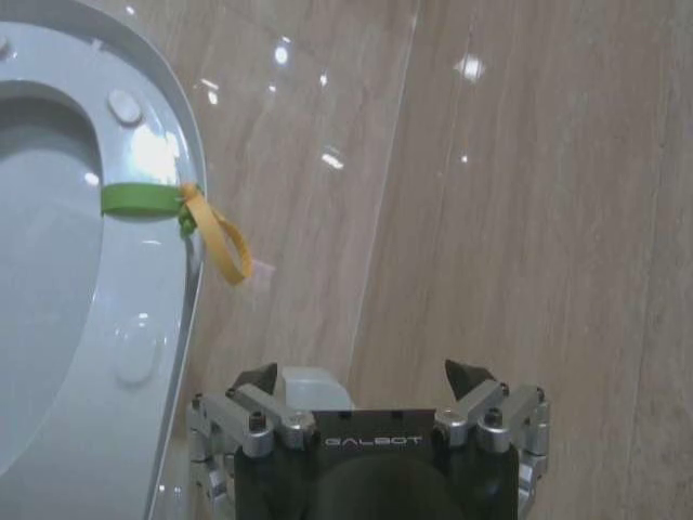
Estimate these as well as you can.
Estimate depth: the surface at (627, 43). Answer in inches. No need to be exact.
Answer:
12 in from the camera.
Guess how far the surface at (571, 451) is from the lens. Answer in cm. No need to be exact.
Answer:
26 cm.
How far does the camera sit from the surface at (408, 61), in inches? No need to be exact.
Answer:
I'd say 32 in.
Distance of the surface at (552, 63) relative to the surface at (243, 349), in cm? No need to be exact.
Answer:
The distance is about 56 cm.
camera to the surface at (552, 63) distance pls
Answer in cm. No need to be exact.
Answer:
Estimated at 37 cm.
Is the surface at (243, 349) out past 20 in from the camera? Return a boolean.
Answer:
true
